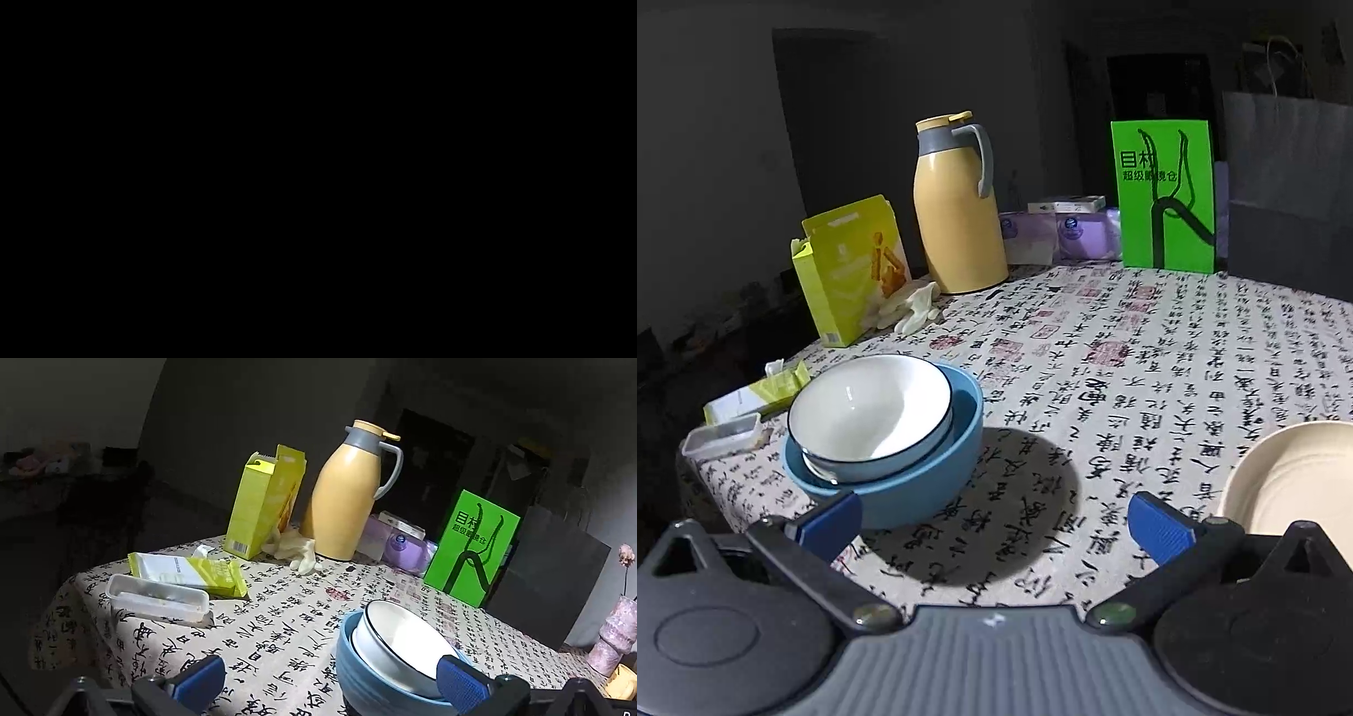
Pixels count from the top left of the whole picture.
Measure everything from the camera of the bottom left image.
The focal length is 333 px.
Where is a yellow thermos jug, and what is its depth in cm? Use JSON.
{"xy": [346, 494], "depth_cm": 71.3}
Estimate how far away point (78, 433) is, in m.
1.72
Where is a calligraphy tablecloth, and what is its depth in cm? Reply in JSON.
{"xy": [266, 636], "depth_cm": 38.2}
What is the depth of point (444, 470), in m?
4.33
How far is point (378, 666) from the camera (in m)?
0.27
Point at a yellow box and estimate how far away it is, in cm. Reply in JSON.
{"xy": [262, 502], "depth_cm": 53.2}
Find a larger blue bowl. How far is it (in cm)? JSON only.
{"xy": [378, 694], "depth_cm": 26.1}
